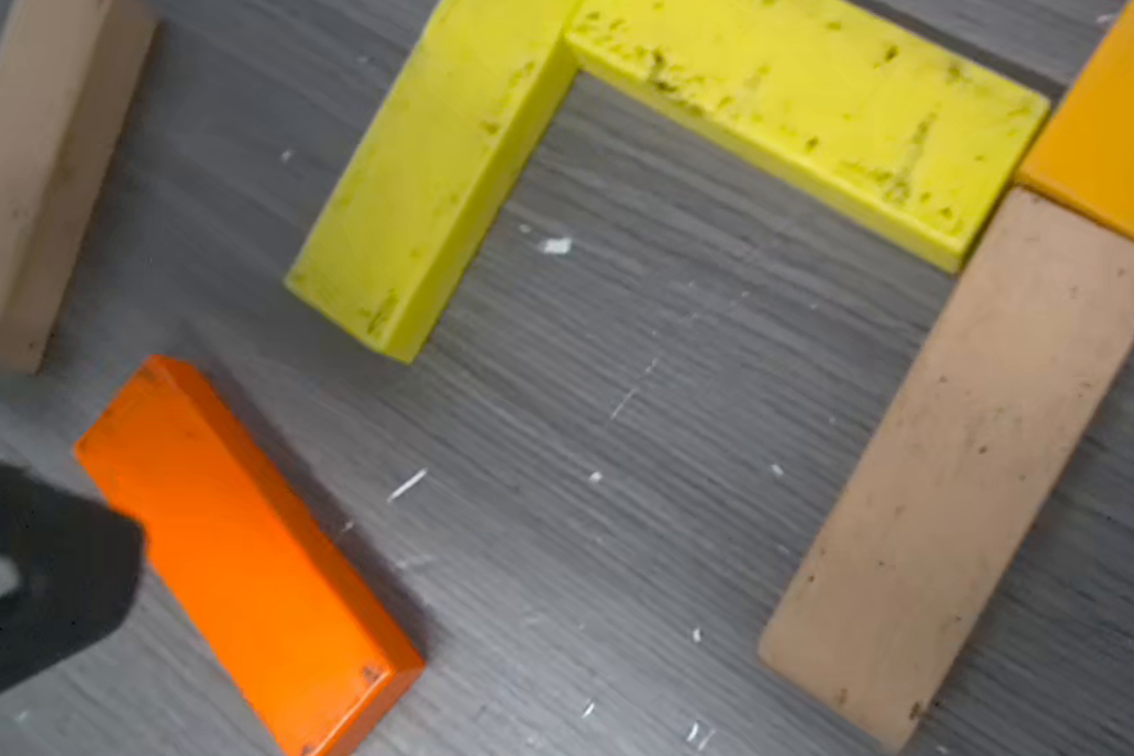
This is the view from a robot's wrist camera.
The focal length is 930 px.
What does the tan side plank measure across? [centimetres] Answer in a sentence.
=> To grasp the tan side plank, the gripper must open about 2.9 cm.
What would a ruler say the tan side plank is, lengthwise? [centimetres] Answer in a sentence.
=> In the real world, the longest dimension of the tan side plank is about 8.8 cm.
